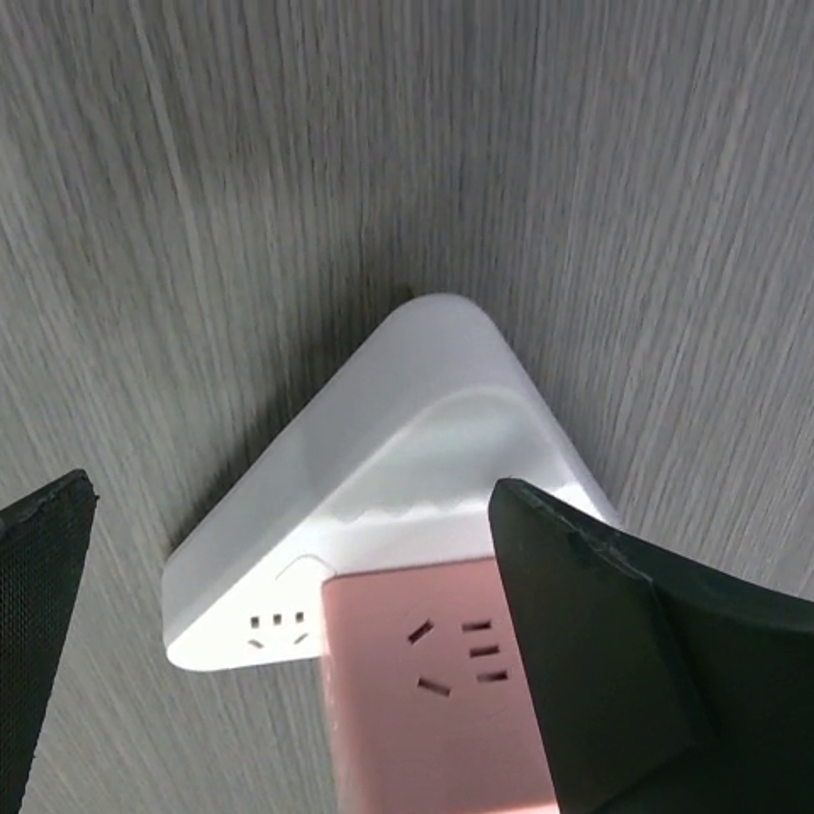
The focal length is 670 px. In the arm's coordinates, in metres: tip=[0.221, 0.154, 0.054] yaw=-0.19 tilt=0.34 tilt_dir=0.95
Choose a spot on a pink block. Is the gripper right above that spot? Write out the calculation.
Pink block: at (446, 696)
Going straight down, the gripper lands at: (291, 469)
Gap right in the image ~ 0.030 m
Gap up in the image ~ -0.042 m
Image right, in the arm's axes = (cos(yaw), sin(yaw)) = (cos(-0.19), sin(-0.19)) = (0.982, -0.189)
Image up, in the arm's axes = (-sin(yaw), cos(yaw)) = (0.189, 0.982)
Move = gap right * image right + gap up * image up = 0.030 * (0.982, -0.189) + (-0.042) * (0.189, 0.982) = (0.022, -0.047) m
Target = tip + move = (0.221, 0.154) + (0.022, -0.047) = (0.243, 0.107) m
Distance to move = sqrt(0.022**2 + (-0.047)**2) = 0.052 m
Lined up (within 0.02 m)? 0.052 >= 0.02, so no
